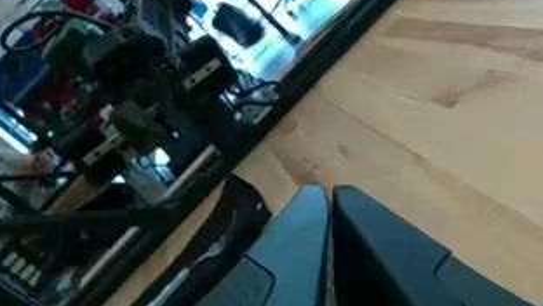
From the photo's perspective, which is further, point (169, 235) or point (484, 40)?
point (169, 235)

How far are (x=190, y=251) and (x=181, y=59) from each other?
230 millimetres

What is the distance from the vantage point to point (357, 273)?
8.3 cm

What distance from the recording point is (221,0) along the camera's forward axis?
13.472 feet

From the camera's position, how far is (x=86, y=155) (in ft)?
1.92

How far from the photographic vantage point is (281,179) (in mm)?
614

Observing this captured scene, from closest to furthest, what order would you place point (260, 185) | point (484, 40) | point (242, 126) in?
point (484, 40), point (260, 185), point (242, 126)

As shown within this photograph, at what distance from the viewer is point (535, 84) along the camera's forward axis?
0.40m

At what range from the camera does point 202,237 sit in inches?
26.58

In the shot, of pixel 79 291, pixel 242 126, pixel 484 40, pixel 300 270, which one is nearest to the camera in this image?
pixel 300 270

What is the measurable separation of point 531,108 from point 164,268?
1.670 feet

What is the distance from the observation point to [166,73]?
0.58 meters

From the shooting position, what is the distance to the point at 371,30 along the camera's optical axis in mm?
756

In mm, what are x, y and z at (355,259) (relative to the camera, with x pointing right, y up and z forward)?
(12, -16, 84)

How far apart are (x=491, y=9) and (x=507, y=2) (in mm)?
17

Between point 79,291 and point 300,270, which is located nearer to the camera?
point 300,270

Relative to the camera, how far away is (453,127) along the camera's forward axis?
0.43m

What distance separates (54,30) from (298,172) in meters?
0.32

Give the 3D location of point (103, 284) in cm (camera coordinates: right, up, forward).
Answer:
(-24.2, -18.9, 83.7)

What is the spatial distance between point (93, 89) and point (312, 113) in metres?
0.26

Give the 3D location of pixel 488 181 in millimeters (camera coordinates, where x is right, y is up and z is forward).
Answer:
(139, -18, 361)

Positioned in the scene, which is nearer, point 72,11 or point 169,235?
point 72,11
